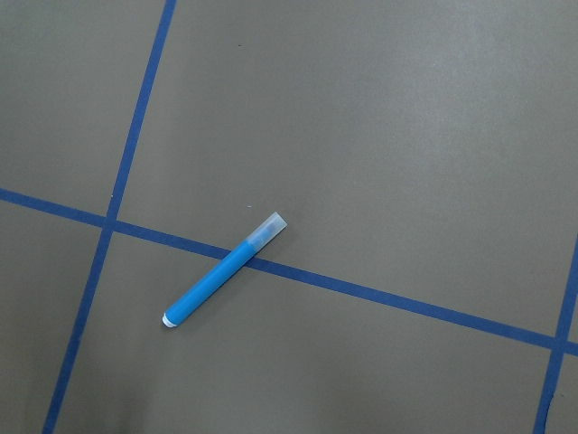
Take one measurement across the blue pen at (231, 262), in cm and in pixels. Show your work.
True size ≈ 13.1 cm
Opposite edges: (165, 324), (281, 217)
Apparent size = √((281 − 165)² + (324 − 217)²) = 158 px
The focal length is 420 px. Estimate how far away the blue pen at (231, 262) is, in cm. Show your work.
Distance = focal length × true size ÷ apparent size = 420 × 13.1 ÷ 158 = 34.8 cm
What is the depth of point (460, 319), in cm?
34.3
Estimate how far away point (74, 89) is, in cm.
38.6
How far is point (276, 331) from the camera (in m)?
0.353
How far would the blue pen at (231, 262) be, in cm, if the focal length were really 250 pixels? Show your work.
Distance = focal length × true size ÷ apparent size = 250 × 13.1 ÷ 158 = 20.7 cm
